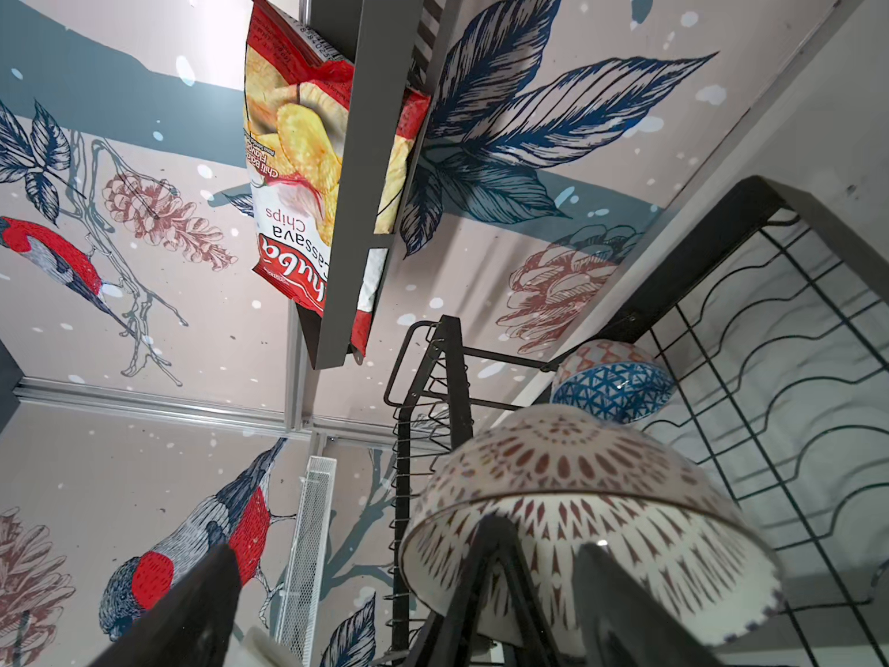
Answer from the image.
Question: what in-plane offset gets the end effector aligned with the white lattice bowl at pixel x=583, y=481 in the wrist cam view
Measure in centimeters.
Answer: 4.3 centimetres to the right / 1.6 centimetres up

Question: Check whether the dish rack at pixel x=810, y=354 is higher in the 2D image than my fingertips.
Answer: yes

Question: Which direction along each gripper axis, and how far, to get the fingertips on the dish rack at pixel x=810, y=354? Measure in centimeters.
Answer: 28.9 centimetres to the right / 4.5 centimetres down / 18.6 centimetres forward

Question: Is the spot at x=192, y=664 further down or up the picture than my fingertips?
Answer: down

